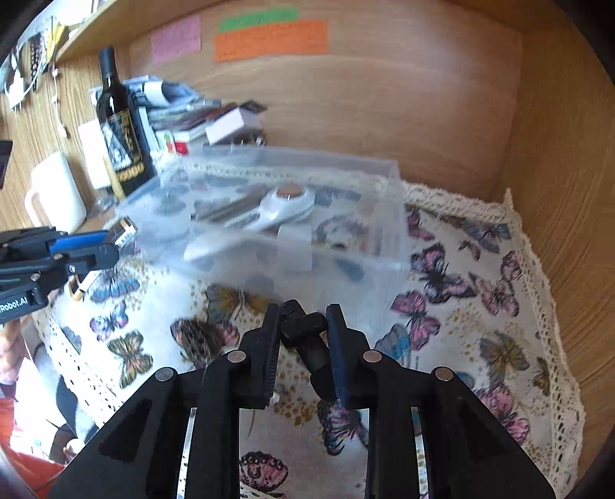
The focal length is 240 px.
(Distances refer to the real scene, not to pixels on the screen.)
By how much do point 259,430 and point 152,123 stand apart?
17.07 inches

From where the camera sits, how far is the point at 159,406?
1.98 inches

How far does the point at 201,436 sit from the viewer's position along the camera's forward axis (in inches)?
1.71

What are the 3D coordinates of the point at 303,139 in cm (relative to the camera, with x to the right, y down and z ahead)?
(0.3, -20.1, 38.1)

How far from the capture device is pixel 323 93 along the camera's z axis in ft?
1.038

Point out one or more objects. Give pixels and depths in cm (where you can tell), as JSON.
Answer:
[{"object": "white mug", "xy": [54, 192]}, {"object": "cloth", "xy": [481, 288], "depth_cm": 19.6}]

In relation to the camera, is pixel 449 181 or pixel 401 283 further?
pixel 449 181

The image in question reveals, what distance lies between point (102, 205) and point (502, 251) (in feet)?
2.275

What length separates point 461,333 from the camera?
16.1cm

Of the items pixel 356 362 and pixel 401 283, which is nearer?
pixel 356 362

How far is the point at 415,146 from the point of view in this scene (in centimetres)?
32.7

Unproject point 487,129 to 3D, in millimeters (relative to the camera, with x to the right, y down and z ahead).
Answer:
(298, -200, 252)

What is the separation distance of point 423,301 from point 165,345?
0.746 ft

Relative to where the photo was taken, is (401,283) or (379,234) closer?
(401,283)

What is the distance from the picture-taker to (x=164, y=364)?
5.91 inches

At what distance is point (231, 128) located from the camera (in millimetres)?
326

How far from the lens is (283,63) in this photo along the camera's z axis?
293 millimetres

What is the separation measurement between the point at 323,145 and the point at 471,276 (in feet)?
1.014
